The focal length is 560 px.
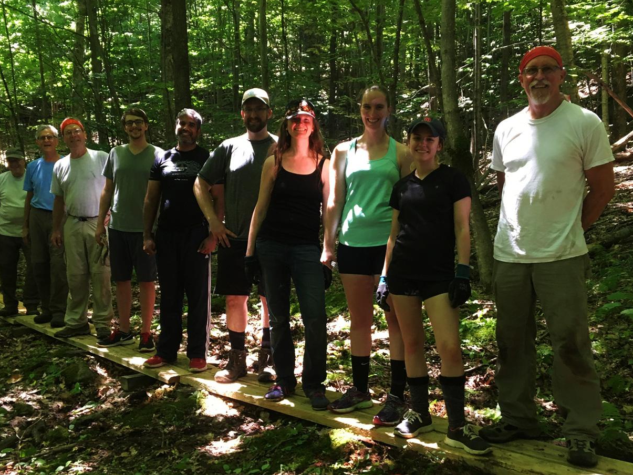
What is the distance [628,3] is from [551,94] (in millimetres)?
6499

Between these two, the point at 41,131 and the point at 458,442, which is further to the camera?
the point at 41,131

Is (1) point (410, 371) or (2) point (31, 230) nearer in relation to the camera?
(1) point (410, 371)

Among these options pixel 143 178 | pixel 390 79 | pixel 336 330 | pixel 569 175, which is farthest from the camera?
pixel 390 79

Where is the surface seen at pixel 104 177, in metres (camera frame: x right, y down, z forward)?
(-2.33, -0.66, 6.20)

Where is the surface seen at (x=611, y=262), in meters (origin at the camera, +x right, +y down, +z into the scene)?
(3.77, 0.32, 7.26)

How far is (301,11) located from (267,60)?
194 cm

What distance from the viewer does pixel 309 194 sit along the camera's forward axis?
422 cm

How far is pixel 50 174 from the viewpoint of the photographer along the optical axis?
6.99m

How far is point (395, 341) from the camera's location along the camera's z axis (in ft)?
12.7

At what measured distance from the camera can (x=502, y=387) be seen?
11.8ft

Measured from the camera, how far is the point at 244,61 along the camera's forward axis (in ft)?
51.2

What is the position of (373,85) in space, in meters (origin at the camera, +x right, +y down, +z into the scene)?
(0.38, -1.01, 3.80)

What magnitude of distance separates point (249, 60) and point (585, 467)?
17.2m

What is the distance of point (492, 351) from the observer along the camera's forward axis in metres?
5.39

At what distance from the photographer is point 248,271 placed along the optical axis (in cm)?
430

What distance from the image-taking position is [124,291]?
5.87 meters

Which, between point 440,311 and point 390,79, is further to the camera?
point 390,79

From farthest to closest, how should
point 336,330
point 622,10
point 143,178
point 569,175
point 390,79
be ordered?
point 390,79, point 622,10, point 336,330, point 143,178, point 569,175

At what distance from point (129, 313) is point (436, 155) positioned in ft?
13.0

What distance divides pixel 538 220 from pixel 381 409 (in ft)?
5.53

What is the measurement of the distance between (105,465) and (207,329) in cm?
163

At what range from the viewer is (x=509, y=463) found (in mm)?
3183
